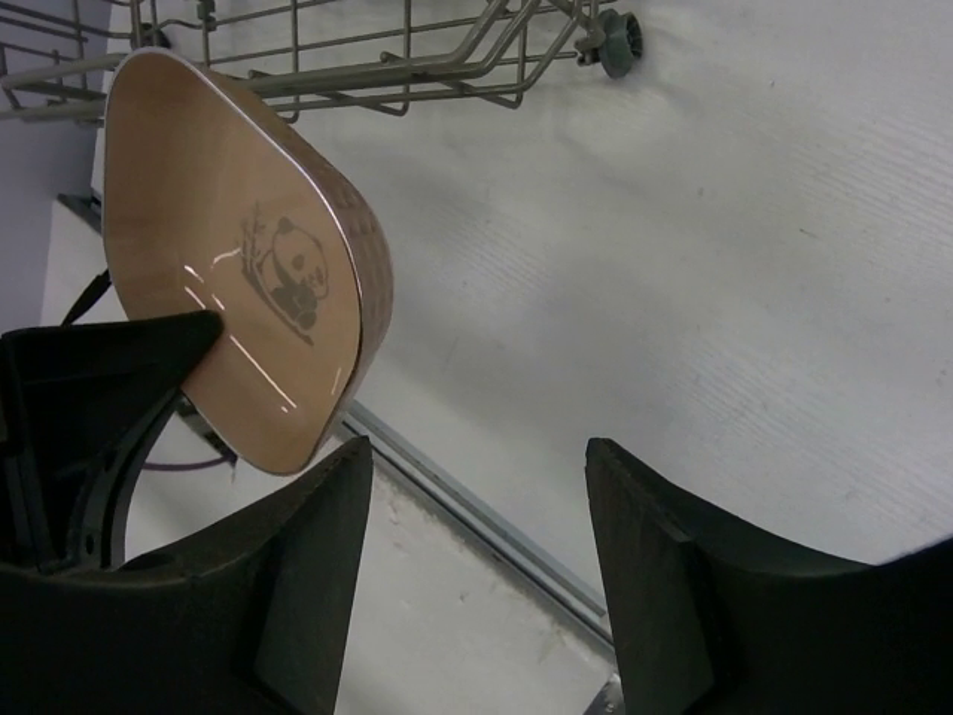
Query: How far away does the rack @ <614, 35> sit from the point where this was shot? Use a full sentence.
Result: The rack @ <614, 35> has a depth from the camera of 12.4 inches.
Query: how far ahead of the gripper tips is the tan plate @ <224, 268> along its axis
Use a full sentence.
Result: The forward offset of the tan plate @ <224, 268> from the gripper's fingertips along the approach axis is 5.0 inches.
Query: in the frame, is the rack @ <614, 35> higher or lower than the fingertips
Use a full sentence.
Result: The rack @ <614, 35> is higher in the frame.
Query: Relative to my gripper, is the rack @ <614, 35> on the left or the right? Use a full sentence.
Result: Measured against the claw, the rack @ <614, 35> lies right.
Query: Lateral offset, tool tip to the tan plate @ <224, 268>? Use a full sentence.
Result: The sideways correction needed to align the end effector with the tan plate @ <224, 268> is 4.5 inches left.
